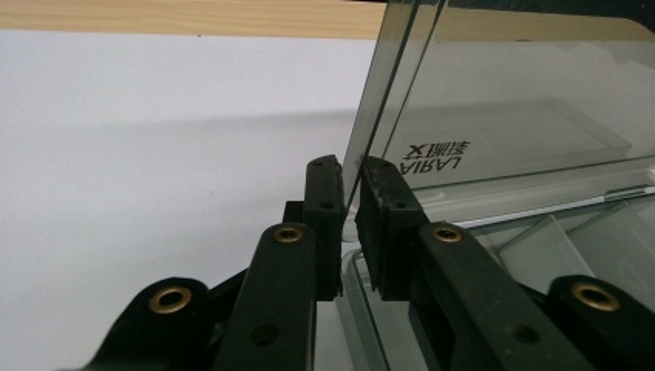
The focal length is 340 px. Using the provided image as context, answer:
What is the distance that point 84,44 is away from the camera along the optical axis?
21.2 centimetres

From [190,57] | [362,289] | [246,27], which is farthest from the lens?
[246,27]

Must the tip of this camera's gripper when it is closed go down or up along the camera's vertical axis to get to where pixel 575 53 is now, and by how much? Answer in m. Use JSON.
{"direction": "up", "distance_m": 0.040}

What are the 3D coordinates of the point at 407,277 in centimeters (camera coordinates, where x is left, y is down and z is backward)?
(-1.9, 2.2, -7.9)

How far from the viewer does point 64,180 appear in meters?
0.158

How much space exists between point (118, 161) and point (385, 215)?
151 millimetres

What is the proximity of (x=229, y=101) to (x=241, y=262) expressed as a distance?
10.5cm

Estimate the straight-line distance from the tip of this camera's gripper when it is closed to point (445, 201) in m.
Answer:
0.069

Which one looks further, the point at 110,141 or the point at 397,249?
the point at 110,141

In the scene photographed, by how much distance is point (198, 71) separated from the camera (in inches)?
8.57

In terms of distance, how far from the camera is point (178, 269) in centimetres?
14.6

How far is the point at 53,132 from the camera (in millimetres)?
171

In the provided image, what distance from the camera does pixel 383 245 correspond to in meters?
0.079

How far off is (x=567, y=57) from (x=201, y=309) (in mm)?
134

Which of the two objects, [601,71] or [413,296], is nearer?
[413,296]

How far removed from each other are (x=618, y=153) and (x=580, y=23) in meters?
0.120

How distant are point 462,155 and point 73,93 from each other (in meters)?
0.210

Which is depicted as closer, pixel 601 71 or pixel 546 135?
pixel 601 71

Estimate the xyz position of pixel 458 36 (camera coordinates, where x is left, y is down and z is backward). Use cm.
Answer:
(-3.6, -4.1, -9.1)

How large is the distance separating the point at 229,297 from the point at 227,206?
10.5 centimetres

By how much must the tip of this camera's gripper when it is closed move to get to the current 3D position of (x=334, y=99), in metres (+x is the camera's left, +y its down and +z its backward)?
(0.000, -0.053, -0.120)

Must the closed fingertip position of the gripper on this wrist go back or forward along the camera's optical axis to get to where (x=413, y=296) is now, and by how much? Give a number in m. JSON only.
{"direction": "back", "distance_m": 0.030}

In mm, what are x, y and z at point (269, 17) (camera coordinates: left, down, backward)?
(53, -154, -306)

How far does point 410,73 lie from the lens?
0.307 feet

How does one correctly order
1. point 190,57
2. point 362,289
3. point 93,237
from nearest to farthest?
point 362,289 < point 93,237 < point 190,57

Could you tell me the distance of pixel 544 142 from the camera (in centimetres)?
15.7

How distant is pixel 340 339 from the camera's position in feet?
0.466
